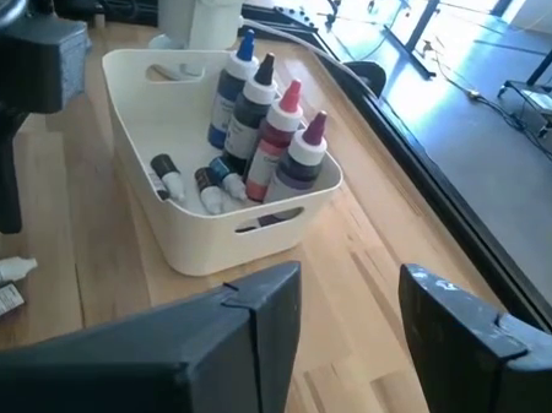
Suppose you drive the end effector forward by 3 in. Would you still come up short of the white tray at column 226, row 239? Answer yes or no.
yes
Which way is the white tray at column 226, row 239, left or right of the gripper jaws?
left
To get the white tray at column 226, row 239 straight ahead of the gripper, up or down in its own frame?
down
